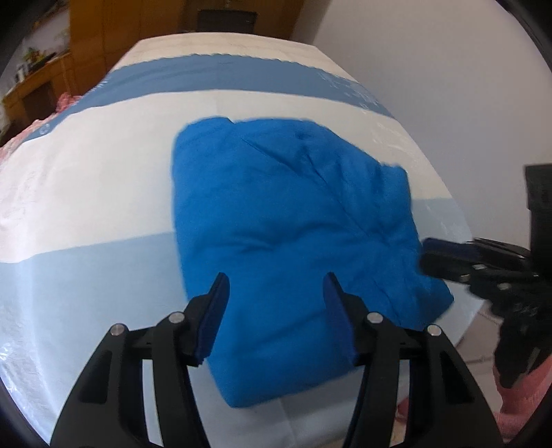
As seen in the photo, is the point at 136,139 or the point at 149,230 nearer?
the point at 149,230

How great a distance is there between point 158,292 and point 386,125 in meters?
0.720

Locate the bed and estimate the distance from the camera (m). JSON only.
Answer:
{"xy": [104, 179], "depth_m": 0.226}

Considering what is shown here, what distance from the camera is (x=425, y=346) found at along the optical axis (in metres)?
0.056

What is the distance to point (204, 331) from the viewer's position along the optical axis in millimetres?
74

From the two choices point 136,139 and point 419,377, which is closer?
point 419,377

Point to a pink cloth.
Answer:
(518, 389)

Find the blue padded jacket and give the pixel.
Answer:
[293, 224]

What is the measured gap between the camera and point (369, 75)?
72.6 cm

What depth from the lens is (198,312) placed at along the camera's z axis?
0.264 feet

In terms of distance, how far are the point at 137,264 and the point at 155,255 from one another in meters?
0.024

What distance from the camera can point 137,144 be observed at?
0.266 metres

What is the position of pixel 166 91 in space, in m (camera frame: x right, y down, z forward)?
(-0.244, -0.305, 0.348)

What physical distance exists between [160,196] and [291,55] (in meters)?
0.828

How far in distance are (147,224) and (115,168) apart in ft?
0.395

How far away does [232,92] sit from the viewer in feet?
1.298

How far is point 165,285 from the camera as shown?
0.655 feet

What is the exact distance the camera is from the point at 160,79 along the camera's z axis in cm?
37.1

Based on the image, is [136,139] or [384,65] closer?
[136,139]

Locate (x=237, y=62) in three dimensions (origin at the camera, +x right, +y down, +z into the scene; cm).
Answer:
(-12.4, -52.0, 49.8)
